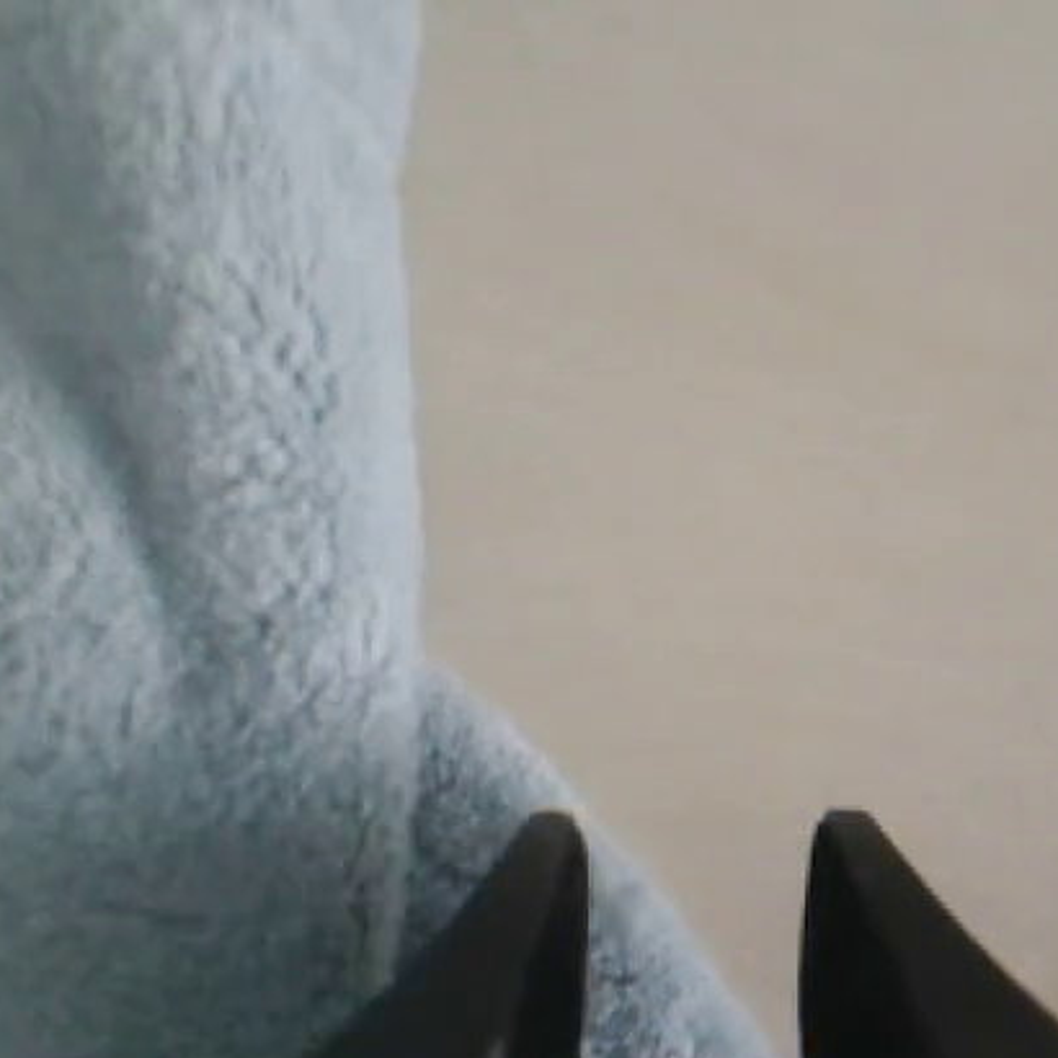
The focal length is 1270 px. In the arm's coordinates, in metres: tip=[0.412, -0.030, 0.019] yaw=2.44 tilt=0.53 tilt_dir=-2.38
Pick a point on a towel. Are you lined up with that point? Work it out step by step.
Towel: pixel (194, 793)
Where the gripper would land: (686, 883)
Gap right in the image ≈ -0.050 m
Gap up in the image ≈ 0.010 m
Image right, in the arm's axes = (cos(yaw), sin(yaw)) = (cos(2.44), sin(2.44)) = (-0.764, 0.645)
Image up, in the arm's axes = (-sin(yaw), cos(yaw)) = (-0.645, -0.764)
Move = gap right × image right + gap up × image up = -0.050 × (-0.764, 0.645) + 0.010 × (-0.645, -0.764) = (0.032, -0.040) m
New position = tip + move = (0.412, -0.030) + (0.032, -0.040) = (0.444, -0.070) m
Distance to move = √(0.032² + (-0.040)²) = 0.051 m
Lined up (within 0.02 m)? 0.051 ≥ 0.02, so no
